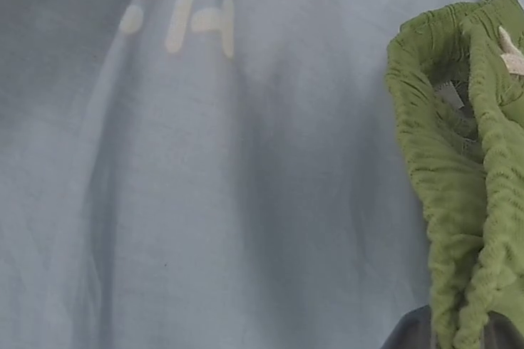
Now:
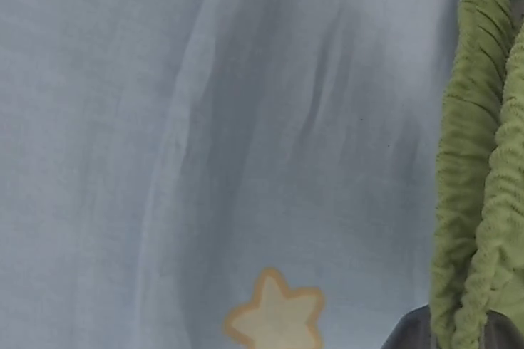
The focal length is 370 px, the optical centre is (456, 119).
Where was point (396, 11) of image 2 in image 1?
out of view
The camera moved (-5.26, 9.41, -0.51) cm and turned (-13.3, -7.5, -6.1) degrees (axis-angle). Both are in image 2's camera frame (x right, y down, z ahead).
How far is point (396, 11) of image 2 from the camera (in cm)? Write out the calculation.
In image 1: out of view, so can't triangulate
Depth by eye ≈ 13.9 cm
